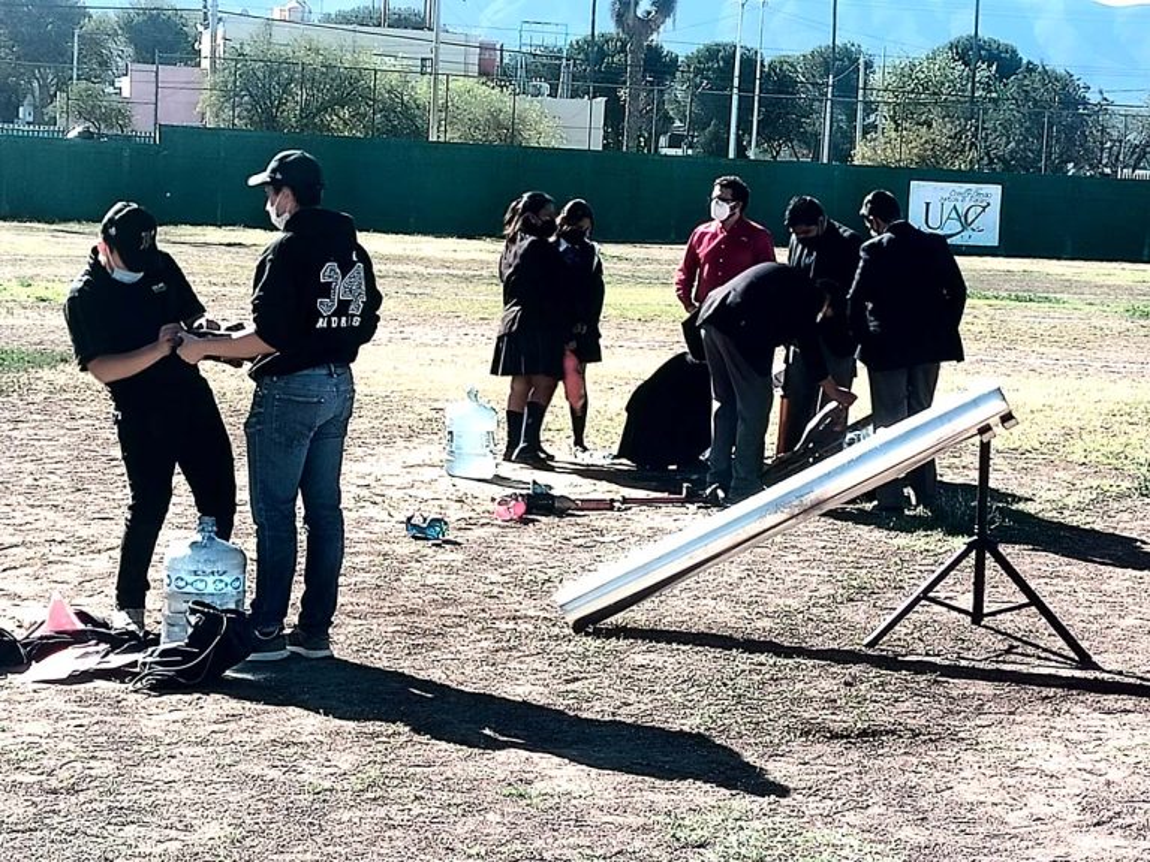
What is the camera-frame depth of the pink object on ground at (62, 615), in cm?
709.8
